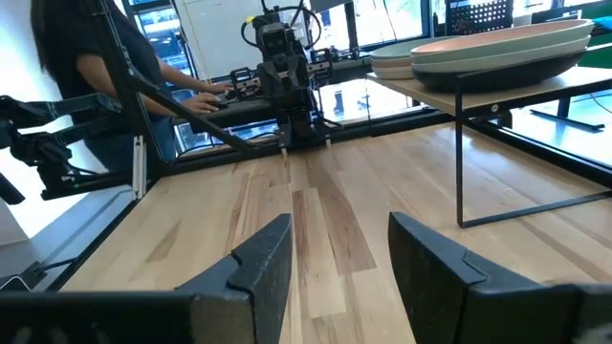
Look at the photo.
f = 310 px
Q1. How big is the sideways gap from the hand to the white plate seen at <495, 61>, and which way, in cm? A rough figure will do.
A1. 18 cm to the right to line up with the white plate seen at <495, 61>.

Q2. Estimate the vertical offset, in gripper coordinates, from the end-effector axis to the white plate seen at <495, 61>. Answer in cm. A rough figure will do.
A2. The up/down move of the end effector in its own frame that lines it up with the white plate seen at <495, 61> is 5 cm up.

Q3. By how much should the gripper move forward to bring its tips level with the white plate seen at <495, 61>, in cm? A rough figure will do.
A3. I'd say 25 cm.

